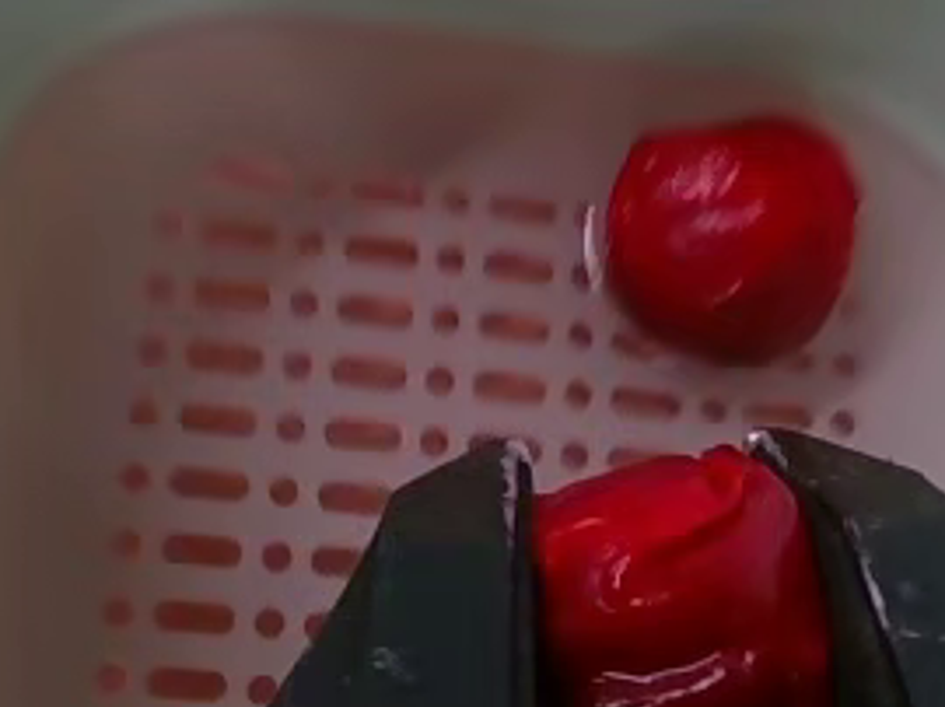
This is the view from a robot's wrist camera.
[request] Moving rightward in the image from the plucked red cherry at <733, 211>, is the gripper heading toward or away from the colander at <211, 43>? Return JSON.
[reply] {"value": "away from"}
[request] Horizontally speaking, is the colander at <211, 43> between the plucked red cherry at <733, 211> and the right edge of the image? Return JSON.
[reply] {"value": "no"}
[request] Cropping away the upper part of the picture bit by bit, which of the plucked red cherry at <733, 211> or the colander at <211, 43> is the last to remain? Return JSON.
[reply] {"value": "the plucked red cherry"}
